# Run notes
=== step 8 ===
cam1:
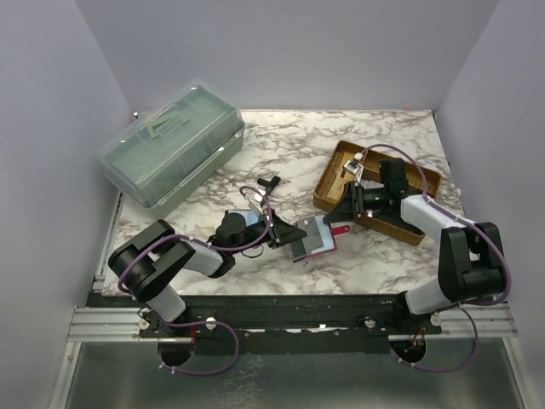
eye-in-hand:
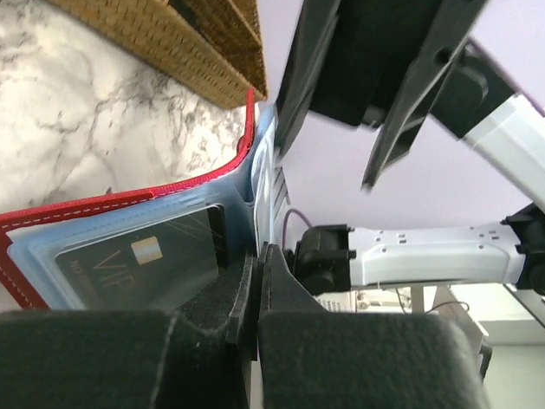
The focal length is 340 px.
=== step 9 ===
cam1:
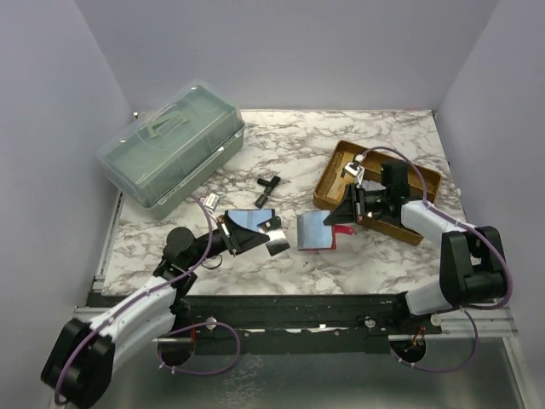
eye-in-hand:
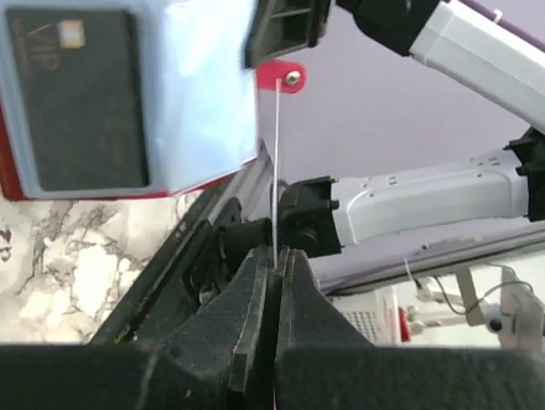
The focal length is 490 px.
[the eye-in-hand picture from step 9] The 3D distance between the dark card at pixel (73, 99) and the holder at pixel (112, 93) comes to 1.8 centimeters.
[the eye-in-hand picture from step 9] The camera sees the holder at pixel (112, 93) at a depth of 22.6 centimeters.
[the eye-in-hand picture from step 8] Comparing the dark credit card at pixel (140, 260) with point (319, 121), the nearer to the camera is the dark credit card at pixel (140, 260).
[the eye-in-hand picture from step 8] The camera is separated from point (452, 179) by 67.1 centimeters.
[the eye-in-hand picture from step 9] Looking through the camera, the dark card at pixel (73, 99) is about 22.6 centimeters away.
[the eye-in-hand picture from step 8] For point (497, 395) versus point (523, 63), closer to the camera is point (523, 63).
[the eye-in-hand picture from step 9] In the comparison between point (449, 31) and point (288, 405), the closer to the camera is point (288, 405).
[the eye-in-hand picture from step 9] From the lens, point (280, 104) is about 80.3 centimeters away.
